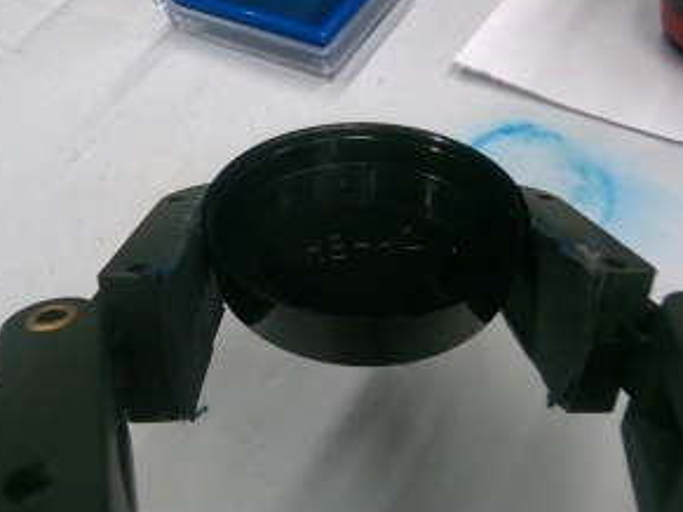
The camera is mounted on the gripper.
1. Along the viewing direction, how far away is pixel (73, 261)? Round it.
17 centimeters
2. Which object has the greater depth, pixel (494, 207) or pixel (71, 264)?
pixel (71, 264)
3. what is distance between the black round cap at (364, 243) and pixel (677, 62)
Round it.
15 centimeters
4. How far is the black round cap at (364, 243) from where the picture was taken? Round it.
10 centimeters
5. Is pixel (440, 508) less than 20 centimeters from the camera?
yep
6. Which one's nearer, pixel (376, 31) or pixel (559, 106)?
pixel (559, 106)
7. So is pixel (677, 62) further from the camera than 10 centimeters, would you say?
yep
